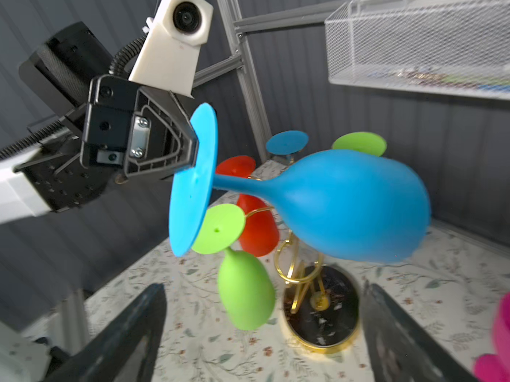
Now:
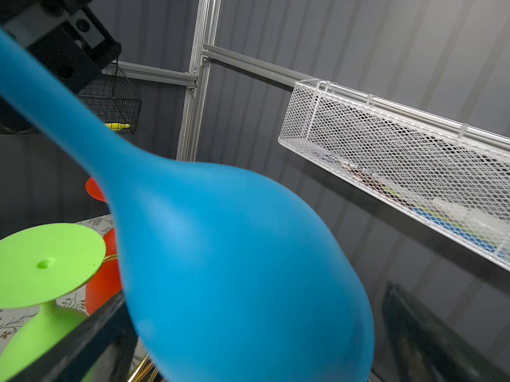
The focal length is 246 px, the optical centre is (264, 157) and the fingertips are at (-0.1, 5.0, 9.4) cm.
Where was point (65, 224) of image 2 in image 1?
[216, 206]
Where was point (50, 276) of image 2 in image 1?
[223, 234]
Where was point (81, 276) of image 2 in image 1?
[238, 229]
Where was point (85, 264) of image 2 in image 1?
[235, 223]
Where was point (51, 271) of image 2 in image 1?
[222, 231]
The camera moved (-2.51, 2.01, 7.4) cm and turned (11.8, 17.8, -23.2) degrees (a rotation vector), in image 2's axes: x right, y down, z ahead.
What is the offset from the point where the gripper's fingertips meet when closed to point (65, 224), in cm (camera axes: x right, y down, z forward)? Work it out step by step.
Same point in image 1: (216, 206)
Lens distortion: small, but non-square pixels can throw off triangulation
Estimated depth: about 21.2 cm
Right of the camera: about -17.1 cm
Down from the camera: about 5.4 cm
Offset = (right, down, depth) - fingertips = (-17.1, 5.4, 21.2) - (-0.1, 5.0, 9.4) = (-17.0, 0.4, 11.8) cm
If I closed now, would that point be between the fingertips? no
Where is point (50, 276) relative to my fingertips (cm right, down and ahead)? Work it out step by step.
Same point in image 1: (223, 234)
Lens distortion: small, but non-square pixels can throw off triangulation
Estimated depth: about 17.4 cm
Right of the camera: about -15.2 cm
Down from the camera: about 7.9 cm
Offset = (right, down, depth) - fingertips = (-15.2, 7.9, 17.4) - (-0.1, 5.0, 9.4) = (-15.1, 2.9, 8.0) cm
If I closed now, would that point be between the fingertips? no
